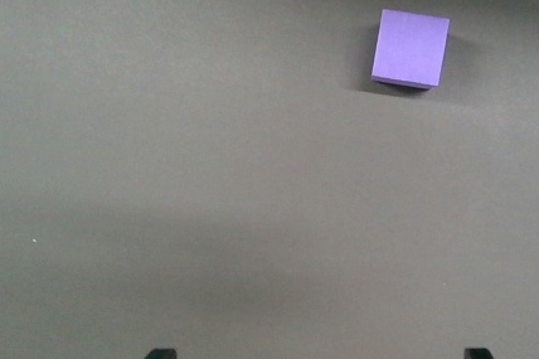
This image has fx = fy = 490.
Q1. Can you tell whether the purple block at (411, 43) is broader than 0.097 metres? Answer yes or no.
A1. no

